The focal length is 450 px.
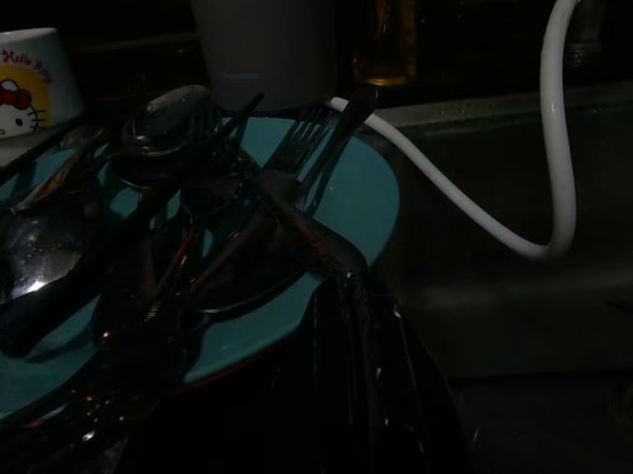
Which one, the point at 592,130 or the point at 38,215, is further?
the point at 592,130

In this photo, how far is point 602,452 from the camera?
33.9 cm

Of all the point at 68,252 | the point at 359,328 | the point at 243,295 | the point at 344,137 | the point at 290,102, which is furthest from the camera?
the point at 290,102

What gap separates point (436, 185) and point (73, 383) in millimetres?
309

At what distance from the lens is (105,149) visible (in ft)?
0.831

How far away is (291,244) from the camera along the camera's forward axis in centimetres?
14.9

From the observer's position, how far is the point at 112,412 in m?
0.092

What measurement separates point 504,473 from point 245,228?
291 millimetres

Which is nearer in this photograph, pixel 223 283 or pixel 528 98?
pixel 223 283

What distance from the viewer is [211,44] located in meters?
0.338

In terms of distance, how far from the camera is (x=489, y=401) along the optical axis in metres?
0.379

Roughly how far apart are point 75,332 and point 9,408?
0.035 meters

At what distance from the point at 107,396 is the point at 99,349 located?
21 millimetres

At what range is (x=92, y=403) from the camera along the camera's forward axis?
93 mm

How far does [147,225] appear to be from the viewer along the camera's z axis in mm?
181

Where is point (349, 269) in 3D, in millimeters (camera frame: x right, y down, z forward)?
(9, 9, 122)

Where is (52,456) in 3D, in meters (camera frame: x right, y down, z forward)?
(-0.050, 0.042, 0.083)

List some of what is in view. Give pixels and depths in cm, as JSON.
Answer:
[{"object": "fork handle", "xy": [300, 227], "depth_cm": 15.1}]
